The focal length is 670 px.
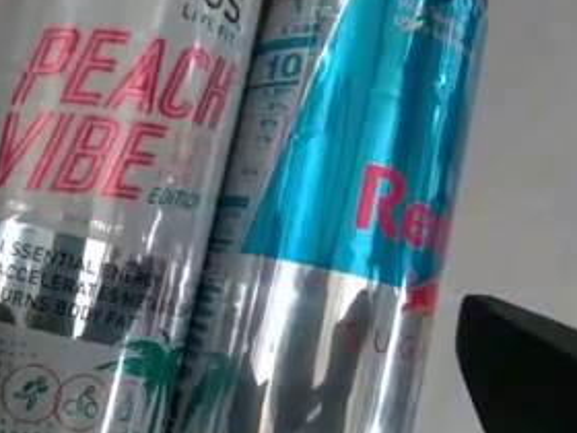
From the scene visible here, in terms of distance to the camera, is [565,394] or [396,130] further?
[396,130]

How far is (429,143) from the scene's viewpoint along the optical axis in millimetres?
128

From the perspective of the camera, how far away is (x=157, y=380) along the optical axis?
114 millimetres

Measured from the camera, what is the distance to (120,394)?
108 millimetres

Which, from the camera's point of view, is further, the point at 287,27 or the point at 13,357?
the point at 287,27

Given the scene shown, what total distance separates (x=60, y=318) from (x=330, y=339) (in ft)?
0.150

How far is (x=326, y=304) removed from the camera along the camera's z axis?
11.8 cm

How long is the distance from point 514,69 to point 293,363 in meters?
0.136

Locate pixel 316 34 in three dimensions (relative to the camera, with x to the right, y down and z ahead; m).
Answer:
(0.004, -0.033, 0.126)

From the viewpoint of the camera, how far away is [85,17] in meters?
0.110

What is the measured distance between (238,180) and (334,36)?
31 millimetres

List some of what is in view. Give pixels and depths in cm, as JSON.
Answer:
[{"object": "blue Red Bull can", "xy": [326, 271], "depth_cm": 11.9}]

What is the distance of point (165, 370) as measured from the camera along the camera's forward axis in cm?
11.5

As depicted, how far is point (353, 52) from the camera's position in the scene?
0.410ft

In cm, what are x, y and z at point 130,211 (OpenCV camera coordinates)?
(-2.7, -0.1, 11.0)

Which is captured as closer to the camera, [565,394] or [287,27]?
[565,394]

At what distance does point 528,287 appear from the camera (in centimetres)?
20.9
